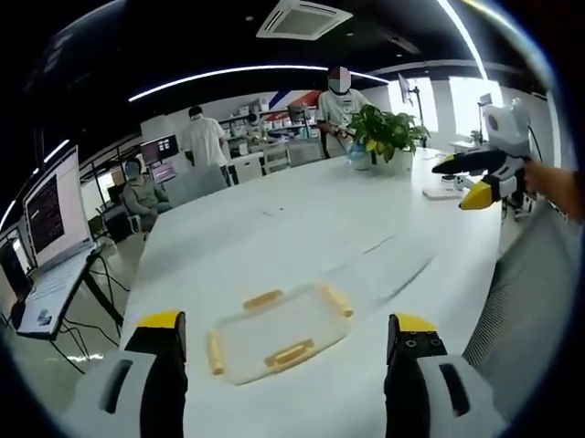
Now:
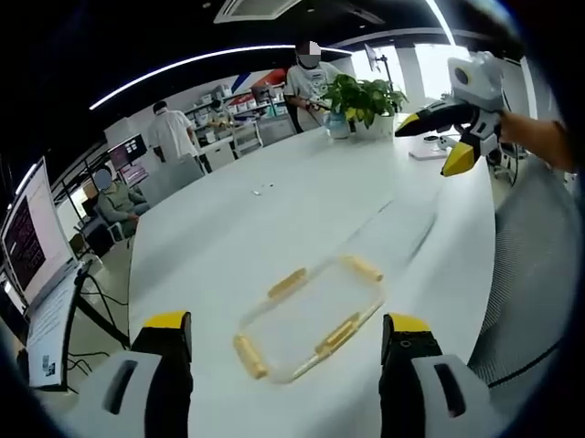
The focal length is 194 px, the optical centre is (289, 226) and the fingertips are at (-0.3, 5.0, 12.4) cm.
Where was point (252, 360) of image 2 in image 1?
[214, 357]
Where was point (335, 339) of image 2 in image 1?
[285, 358]
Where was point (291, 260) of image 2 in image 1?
[275, 280]
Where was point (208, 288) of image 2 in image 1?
[201, 291]
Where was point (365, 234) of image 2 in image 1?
[350, 269]
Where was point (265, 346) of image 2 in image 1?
[229, 349]
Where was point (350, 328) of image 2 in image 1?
[302, 351]
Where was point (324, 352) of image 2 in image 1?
[274, 367]
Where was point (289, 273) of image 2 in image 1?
[266, 291]
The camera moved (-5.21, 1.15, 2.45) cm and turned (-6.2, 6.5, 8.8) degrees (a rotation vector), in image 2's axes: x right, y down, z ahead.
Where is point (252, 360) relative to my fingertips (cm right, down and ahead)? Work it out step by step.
Same point in image 1: (214, 357)
Lens distortion: too large to triangulate
Depth by eye: about 18.2 cm
Right of the camera: about -4.3 cm
Down from the camera: about 15.6 cm
Offset = (right, down, depth) - fingertips = (-4.3, 15.6, 18.2) - (-0.3, 5.0, 12.4) = (-4.0, 10.6, 5.8) cm
Between the fingers? no
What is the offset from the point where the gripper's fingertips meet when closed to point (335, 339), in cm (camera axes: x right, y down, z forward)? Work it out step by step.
Same point in image 1: (285, 358)
Lens distortion: too large to triangulate
Depth by eye: about 16.7 cm
Right of the camera: about 4.7 cm
Down from the camera: about 11.5 cm
Offset = (right, down, depth) - fingertips = (4.7, 11.5, 16.7) - (-0.3, 5.0, 12.4) = (5.0, 6.5, 4.3) cm
Between the fingers? no
